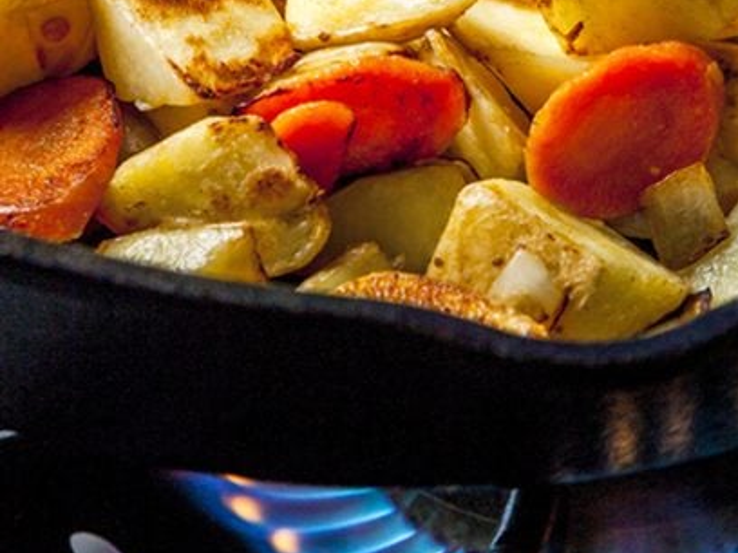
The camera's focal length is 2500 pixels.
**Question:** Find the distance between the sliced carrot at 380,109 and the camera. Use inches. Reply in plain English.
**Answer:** It's roughly 12.1 in from the lens.

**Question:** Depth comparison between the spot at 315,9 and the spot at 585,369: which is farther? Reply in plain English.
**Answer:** The spot at 315,9.

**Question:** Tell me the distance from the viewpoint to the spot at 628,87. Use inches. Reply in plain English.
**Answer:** It's about 12.3 in away.

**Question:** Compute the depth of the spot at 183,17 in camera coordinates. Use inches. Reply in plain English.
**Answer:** Somewhere near 12.2 in.

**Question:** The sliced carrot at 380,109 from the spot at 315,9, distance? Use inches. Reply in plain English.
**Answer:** ~0.8 in

